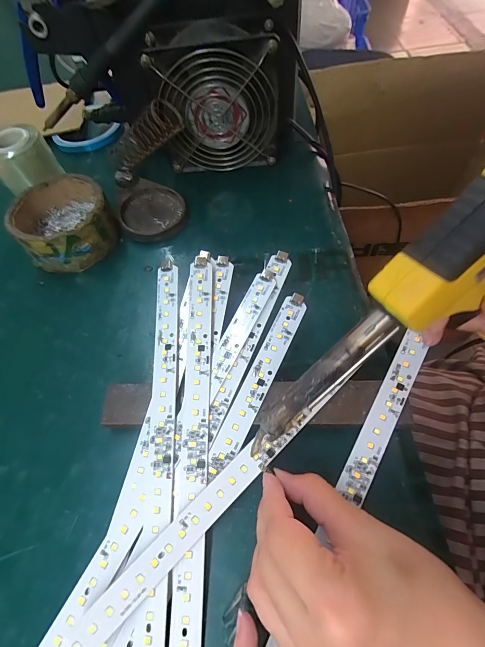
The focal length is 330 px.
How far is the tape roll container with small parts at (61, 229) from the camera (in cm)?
31.5
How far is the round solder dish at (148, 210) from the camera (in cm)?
33.6
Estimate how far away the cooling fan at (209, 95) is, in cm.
31.9
